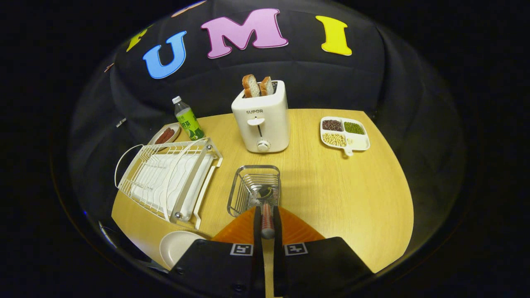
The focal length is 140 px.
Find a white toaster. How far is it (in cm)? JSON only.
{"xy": [260, 112], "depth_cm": 26.9}
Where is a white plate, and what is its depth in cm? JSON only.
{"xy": [174, 125], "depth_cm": 58.7}
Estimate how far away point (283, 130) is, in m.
0.32
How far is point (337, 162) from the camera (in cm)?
31.6
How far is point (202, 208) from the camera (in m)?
0.27
